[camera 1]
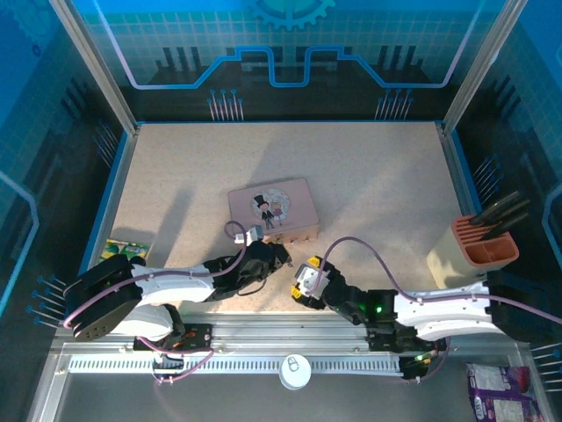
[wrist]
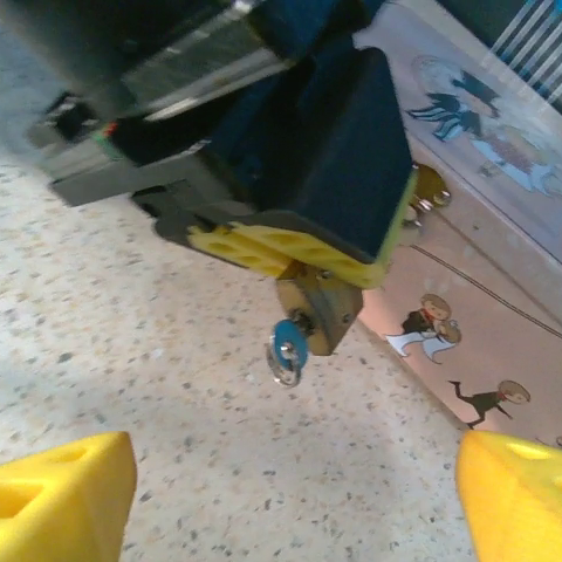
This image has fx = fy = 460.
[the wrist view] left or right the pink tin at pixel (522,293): right
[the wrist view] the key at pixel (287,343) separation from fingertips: 5 centimeters
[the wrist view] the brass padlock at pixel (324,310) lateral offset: 1 centimeter to the right
